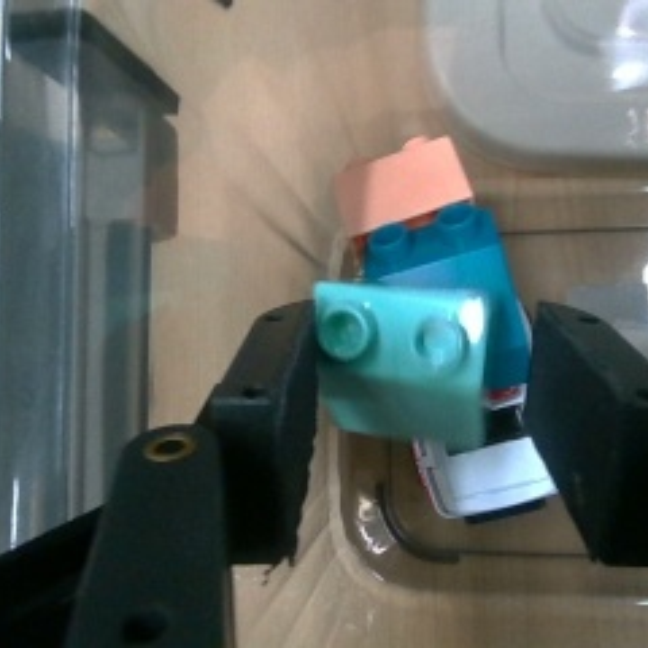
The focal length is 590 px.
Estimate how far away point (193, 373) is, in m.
0.183
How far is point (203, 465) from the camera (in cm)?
6.4
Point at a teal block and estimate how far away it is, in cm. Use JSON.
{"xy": [400, 336], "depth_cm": 12.1}
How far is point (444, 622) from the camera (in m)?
0.179
